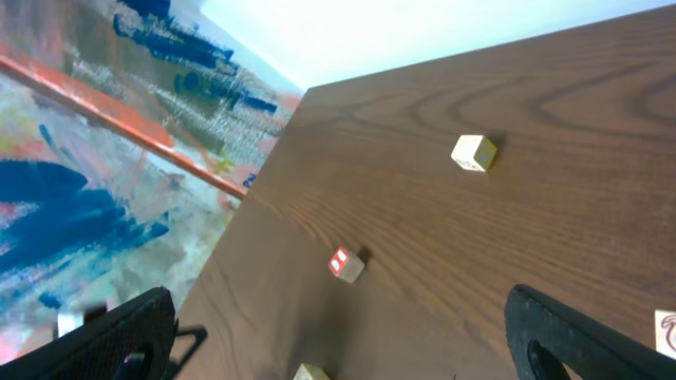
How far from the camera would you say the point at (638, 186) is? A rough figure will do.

About 26 cm

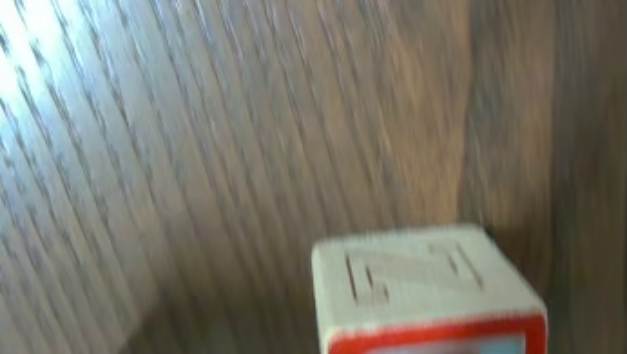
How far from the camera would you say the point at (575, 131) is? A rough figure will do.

About 10 cm

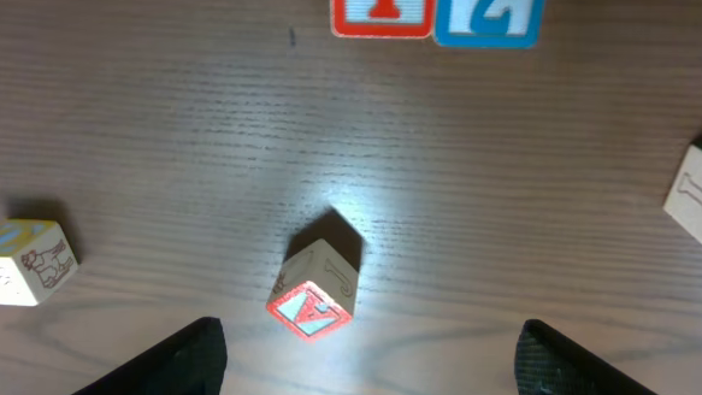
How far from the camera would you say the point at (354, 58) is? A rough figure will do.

About 15 cm

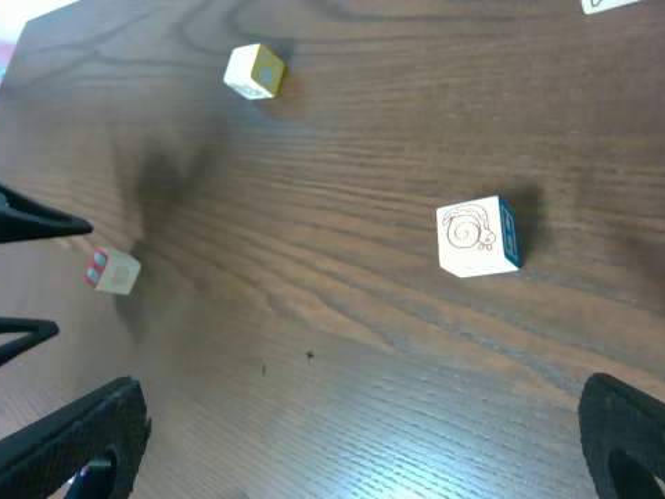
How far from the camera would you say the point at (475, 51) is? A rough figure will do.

About 26 cm

